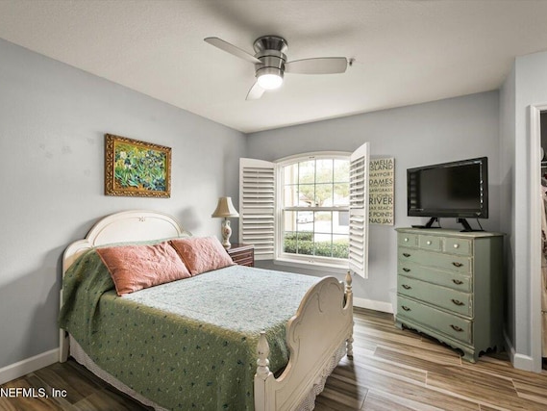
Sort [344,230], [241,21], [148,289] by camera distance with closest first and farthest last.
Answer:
1. [241,21]
2. [148,289]
3. [344,230]

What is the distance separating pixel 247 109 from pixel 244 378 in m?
3.00

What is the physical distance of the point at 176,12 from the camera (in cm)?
182

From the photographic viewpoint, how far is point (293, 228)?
4.50m

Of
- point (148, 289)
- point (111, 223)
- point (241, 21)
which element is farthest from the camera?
point (111, 223)

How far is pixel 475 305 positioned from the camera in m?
2.53

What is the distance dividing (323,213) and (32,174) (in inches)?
131

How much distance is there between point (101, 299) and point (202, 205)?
75.8 inches

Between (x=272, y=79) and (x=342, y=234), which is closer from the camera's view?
(x=272, y=79)

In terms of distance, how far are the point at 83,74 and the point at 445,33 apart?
2.97 m

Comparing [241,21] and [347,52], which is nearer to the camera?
[241,21]

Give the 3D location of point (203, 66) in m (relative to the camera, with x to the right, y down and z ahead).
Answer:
(-0.61, -1.20, 2.51)

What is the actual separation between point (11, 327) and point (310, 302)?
88.9 inches

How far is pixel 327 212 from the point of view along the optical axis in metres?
4.21

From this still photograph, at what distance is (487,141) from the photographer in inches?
122

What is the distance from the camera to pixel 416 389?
213 centimetres

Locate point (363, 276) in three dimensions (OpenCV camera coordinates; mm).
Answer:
(1030, 814, 3340)

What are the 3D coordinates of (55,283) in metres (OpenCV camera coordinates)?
(-1.82, 0.65, 2.39)

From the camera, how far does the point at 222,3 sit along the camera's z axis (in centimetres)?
173

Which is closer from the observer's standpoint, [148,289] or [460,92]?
[148,289]

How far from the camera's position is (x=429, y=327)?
2.86 metres

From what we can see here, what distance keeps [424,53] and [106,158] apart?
9.63 feet

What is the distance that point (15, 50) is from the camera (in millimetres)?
2172
